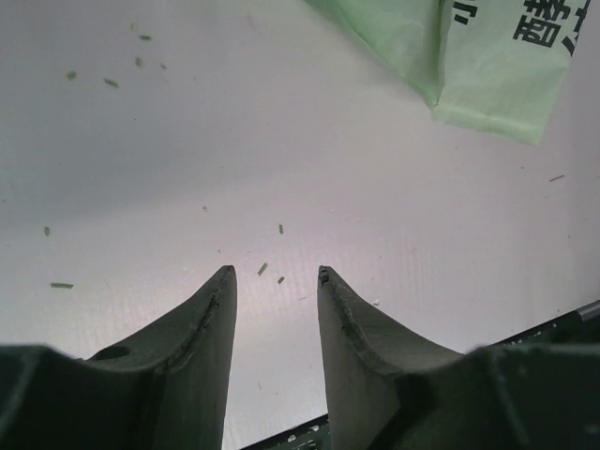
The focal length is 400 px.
Seen from the camera, the spot at column 381, row 138 lies at a depth of 26.2 cm.
Seen from the camera, the spot at column 167, row 95 lies at a depth of 20.8 cm.
Seen from the camera, the spot at column 434, row 157 lies at a depth of 28.0 cm.
Seen from the camera, the spot at column 205, row 68 lies at a depth of 21.3 cm.
